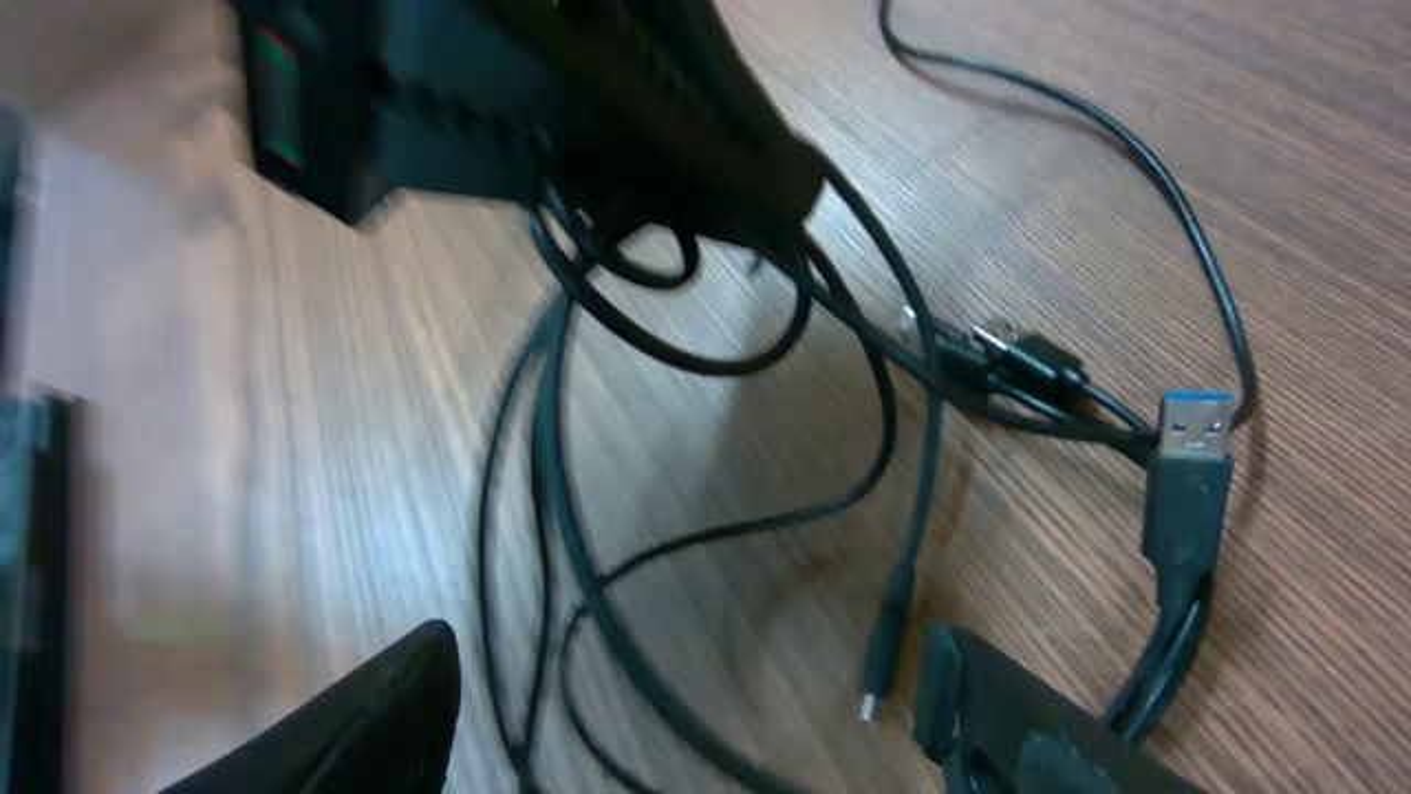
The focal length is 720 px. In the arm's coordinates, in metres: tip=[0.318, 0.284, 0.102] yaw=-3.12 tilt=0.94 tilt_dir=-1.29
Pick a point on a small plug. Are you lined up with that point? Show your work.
Small plug: at (889, 629)
Spot straight below the gripper: (837, 708)
Offset right in the image ≈ 0.016 m
Offset up in the image ≈ 0.020 m
Image right, in the arm's axes = (cos(yaw), sin(yaw)) = (cos(-3.12), sin(-3.12)) = (-1.000, -0.022)
Image up, in the arm's axes = (-sin(yaw), cos(yaw)) = (0.022, -1.000)
Move = offset right × image right + offset up × image up = 0.016 × (-1.000, -0.022) + 0.020 × (0.022, -1.000) = (-0.016, -0.020) m
Goal = tip + move = (0.318, 0.284) + (-0.016, -0.020) = (0.302, 0.264) m
Distance to move = √((-0.016)² + (-0.020)²) = 0.026 m
Lined up (within 0.02 m)? 0.026 ≥ 0.02, so no
